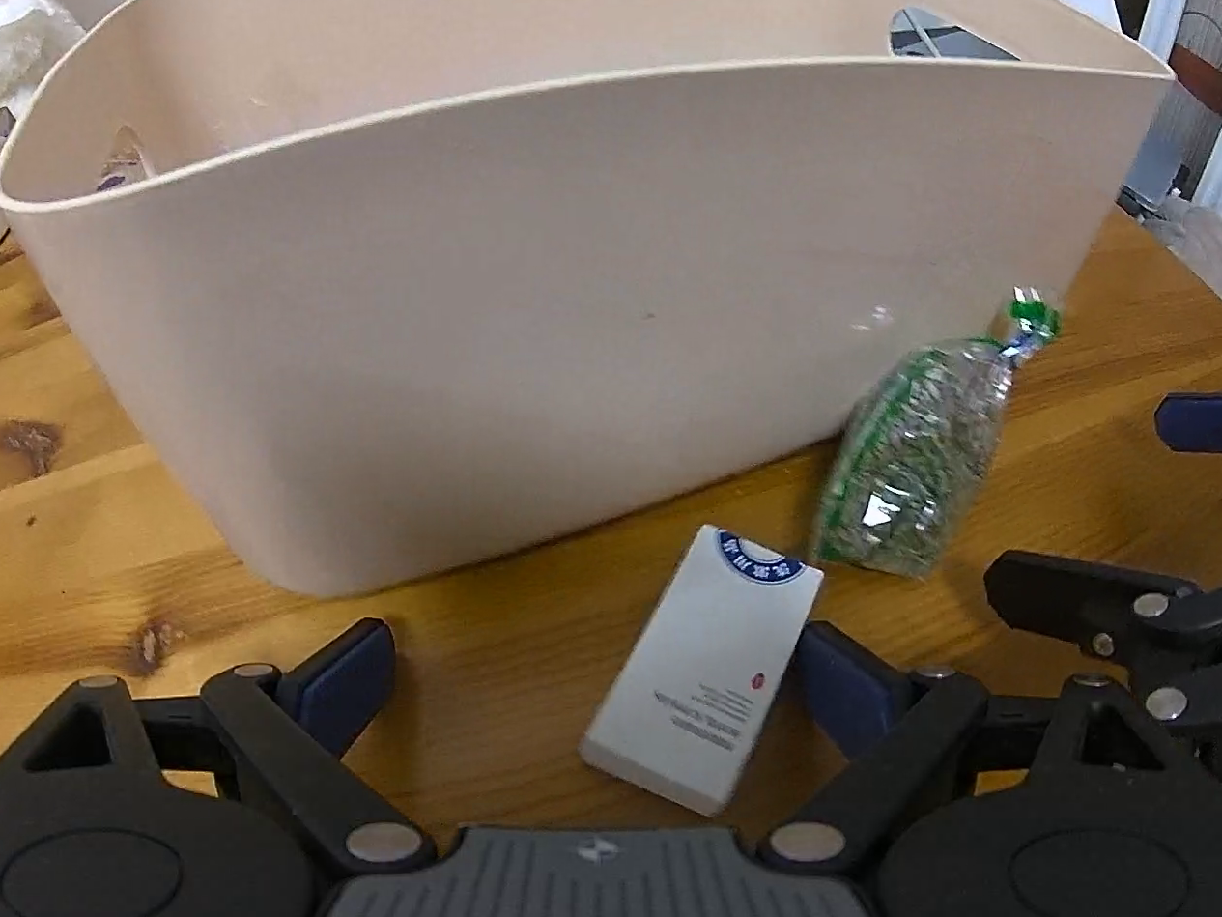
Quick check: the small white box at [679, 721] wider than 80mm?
No.
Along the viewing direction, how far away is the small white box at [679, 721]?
13.8cm.
